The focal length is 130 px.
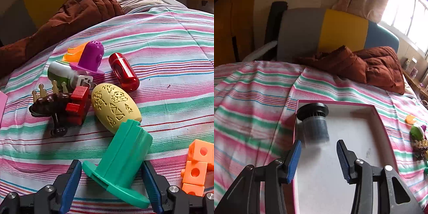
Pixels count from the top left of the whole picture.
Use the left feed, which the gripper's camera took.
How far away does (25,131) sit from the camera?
198 millimetres

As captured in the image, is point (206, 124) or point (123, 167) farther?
point (206, 124)

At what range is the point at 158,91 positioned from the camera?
160 mm

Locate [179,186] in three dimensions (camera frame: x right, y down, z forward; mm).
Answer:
(68, 71, 94)

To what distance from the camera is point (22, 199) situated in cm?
5.7

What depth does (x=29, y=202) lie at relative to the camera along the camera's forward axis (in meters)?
0.056

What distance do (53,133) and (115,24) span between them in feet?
0.974

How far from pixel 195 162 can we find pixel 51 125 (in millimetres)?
189

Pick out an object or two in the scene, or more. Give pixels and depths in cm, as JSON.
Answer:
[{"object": "striped bedspread", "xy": [188, 97], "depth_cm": 14.2}, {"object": "yellow egg", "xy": [115, 106], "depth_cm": 13.4}]

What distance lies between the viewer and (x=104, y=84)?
0.159 m

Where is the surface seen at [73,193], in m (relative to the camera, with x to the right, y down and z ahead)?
(-0.026, 0.064, 0.082)

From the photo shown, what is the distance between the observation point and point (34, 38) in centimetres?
33.4

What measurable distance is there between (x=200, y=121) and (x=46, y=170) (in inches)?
7.76

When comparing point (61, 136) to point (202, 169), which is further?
point (61, 136)

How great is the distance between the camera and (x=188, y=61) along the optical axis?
17.3cm

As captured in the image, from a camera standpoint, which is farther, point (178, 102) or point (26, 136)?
point (26, 136)

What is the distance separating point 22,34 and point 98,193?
1.127 meters

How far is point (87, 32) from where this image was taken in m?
0.304
